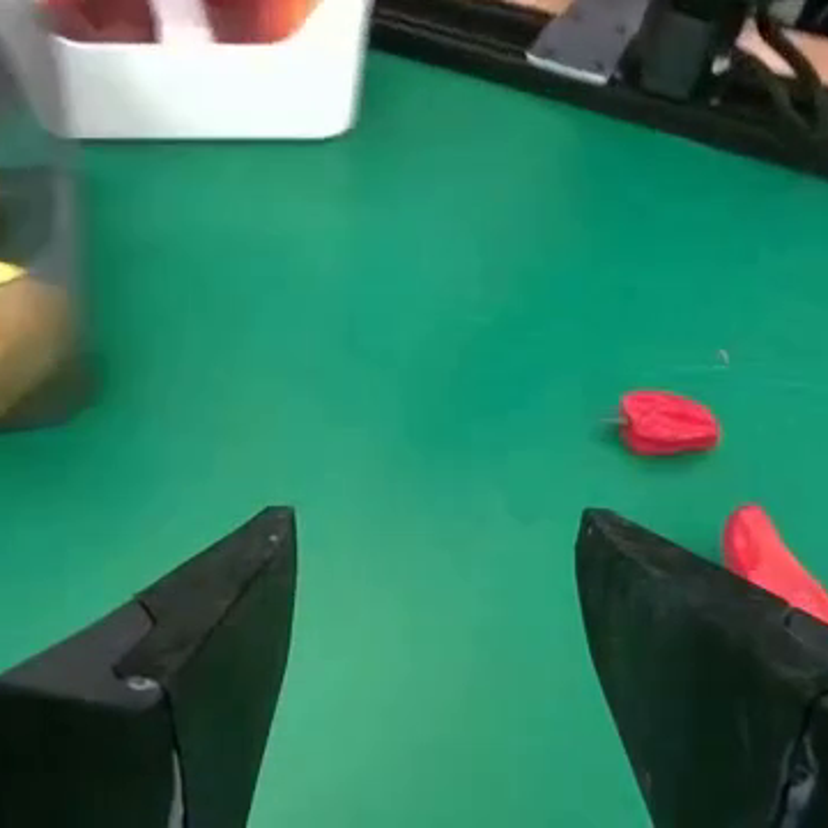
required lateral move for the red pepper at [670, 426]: right
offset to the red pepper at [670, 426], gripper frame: right by 111 mm, down by 49 mm and forward by 185 mm
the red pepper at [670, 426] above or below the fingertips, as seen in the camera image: above
